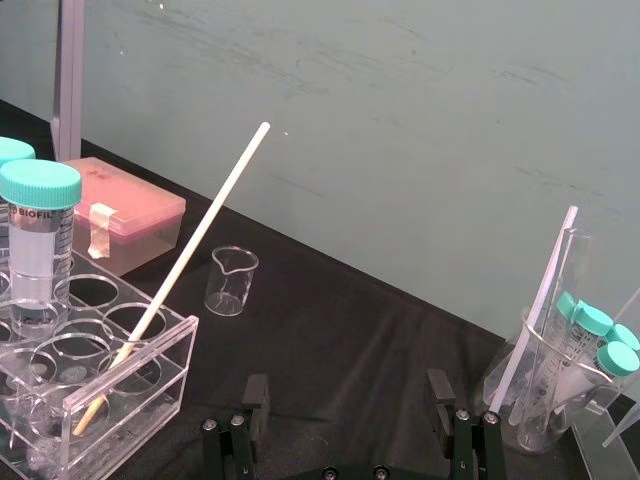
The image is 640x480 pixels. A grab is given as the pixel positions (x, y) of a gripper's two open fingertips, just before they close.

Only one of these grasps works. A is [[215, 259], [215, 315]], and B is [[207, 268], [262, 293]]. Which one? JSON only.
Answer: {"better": "B", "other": "blocked"}

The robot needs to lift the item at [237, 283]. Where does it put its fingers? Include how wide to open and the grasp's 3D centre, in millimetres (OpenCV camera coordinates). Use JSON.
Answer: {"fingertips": [[193, 278], [262, 294]], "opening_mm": 60, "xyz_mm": [-83, 35, 343]}

